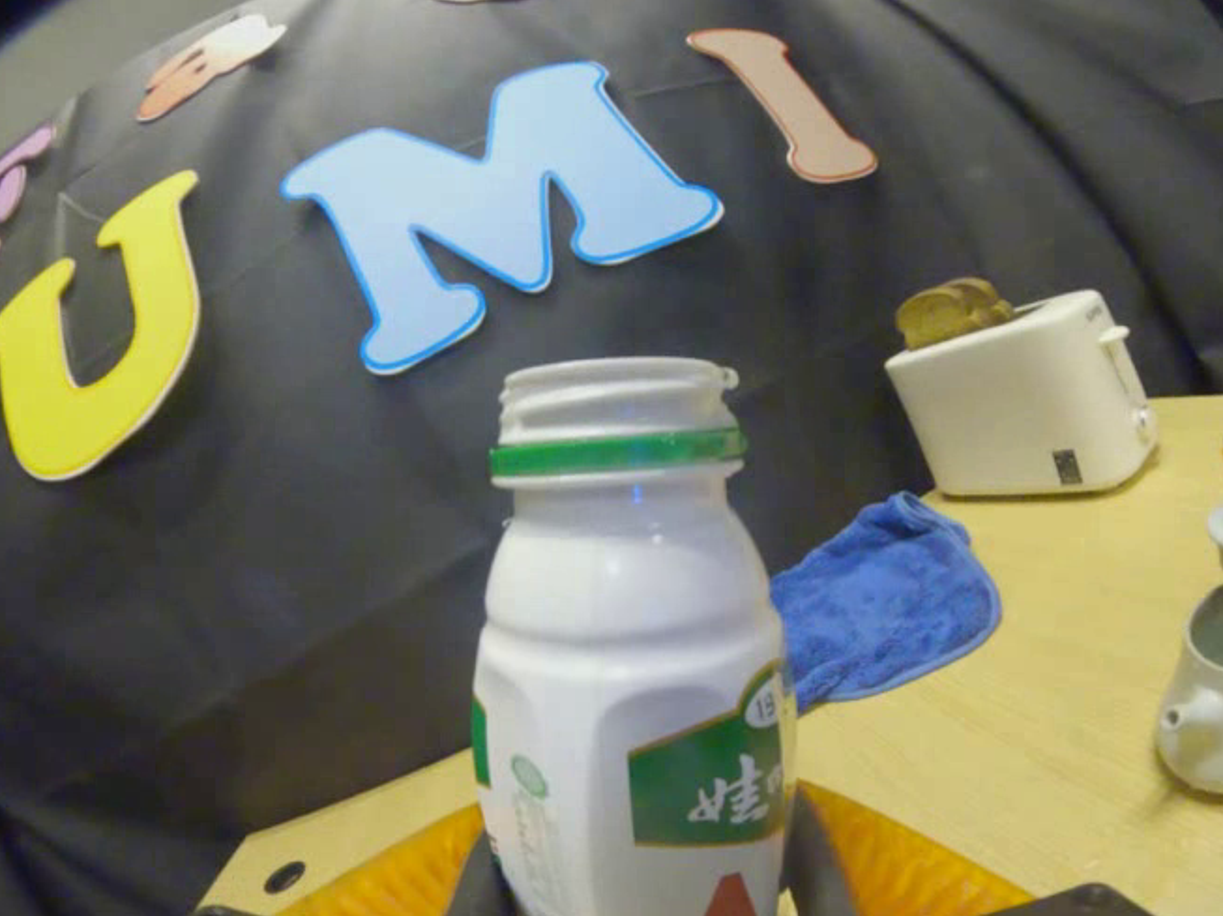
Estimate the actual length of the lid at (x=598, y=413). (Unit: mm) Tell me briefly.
Probably 35 millimeters.
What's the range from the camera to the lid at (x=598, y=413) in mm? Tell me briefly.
About 85 millimeters.
